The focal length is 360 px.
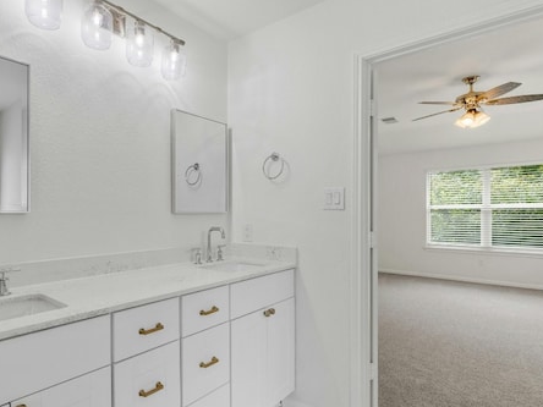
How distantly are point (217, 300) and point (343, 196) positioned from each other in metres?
0.95

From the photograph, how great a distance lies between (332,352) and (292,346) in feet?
0.83

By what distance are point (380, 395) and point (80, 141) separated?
2491 millimetres

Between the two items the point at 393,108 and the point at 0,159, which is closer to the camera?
the point at 0,159

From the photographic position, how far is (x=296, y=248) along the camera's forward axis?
7.68 feet

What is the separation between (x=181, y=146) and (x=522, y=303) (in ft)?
17.1

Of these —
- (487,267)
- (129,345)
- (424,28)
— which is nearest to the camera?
(129,345)

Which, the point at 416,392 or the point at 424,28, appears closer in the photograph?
the point at 424,28

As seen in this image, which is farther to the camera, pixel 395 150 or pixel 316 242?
pixel 395 150

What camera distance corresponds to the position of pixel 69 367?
1087 millimetres

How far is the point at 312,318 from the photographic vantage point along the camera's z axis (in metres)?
2.25

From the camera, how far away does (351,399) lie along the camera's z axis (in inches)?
82.0

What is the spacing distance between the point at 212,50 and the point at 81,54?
1.03 meters

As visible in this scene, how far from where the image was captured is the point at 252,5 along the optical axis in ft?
7.47

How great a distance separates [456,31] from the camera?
1.88 metres

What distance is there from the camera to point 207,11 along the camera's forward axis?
231 cm

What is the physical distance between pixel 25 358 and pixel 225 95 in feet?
7.09

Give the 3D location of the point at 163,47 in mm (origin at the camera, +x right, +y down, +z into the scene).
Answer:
(-677, -966, 2196)

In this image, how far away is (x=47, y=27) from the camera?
1515 millimetres

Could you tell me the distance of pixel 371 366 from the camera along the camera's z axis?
2.15 m

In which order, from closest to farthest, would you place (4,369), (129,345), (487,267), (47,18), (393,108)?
1. (4,369)
2. (129,345)
3. (47,18)
4. (393,108)
5. (487,267)

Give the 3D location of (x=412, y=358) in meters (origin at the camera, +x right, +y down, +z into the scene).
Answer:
(1.17, 1.32, 3.16)

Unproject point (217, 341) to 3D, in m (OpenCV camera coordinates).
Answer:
(-0.27, 0.67, 1.68)
